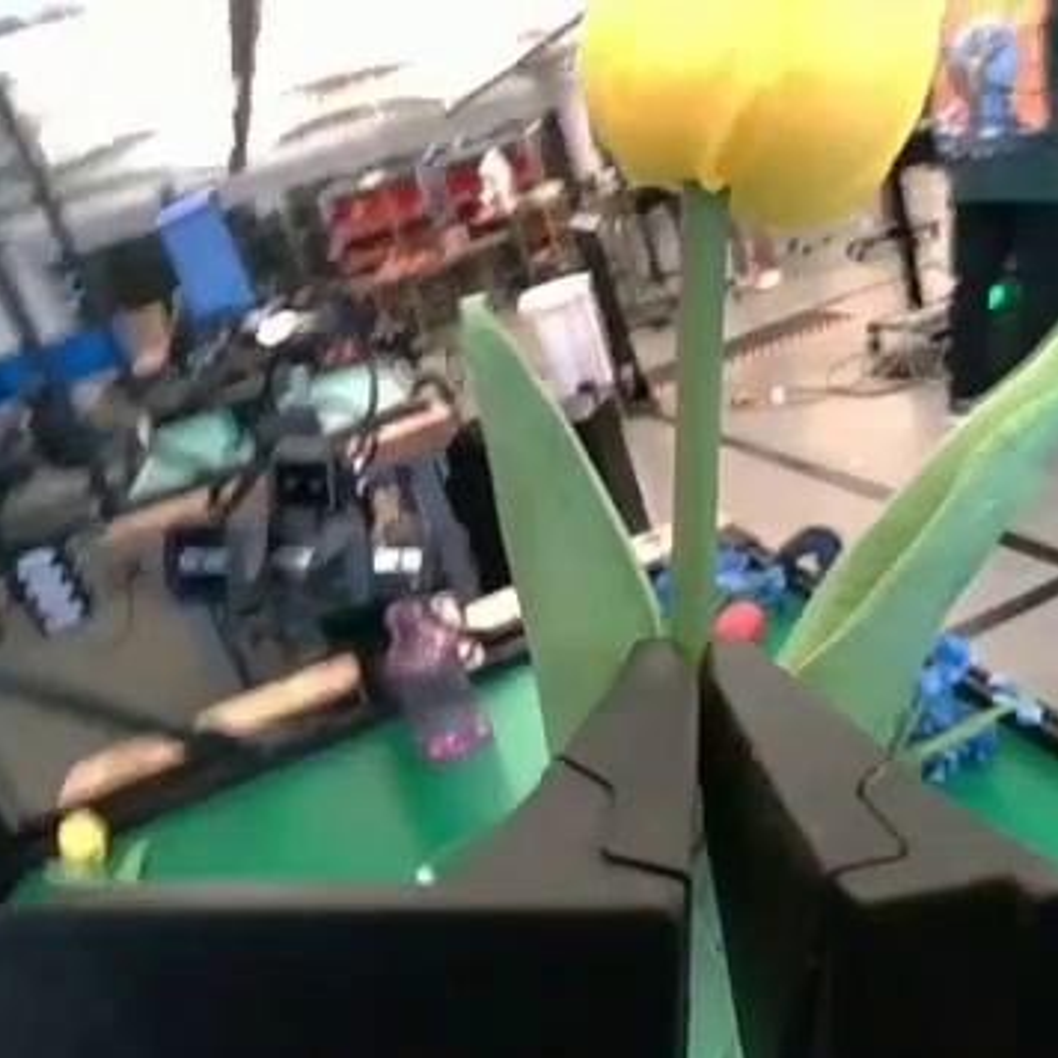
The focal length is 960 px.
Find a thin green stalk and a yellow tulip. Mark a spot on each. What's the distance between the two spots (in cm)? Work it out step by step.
Thin green stalk: at (702, 206), depth ≈ 10.3 cm
Yellow tulip: at (756, 93), depth ≈ 9.5 cm
Offset across the image ≈ 1.0 cm
Depth offset = 10.3 - 9.5 = 0.8 cm
Straight-line distance = √(offset across the image² + depth offset²) = √(1.0² + 0.8²) = 1.3 cm
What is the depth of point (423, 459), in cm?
223.4
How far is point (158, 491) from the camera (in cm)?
219.9
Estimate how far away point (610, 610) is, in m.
0.12
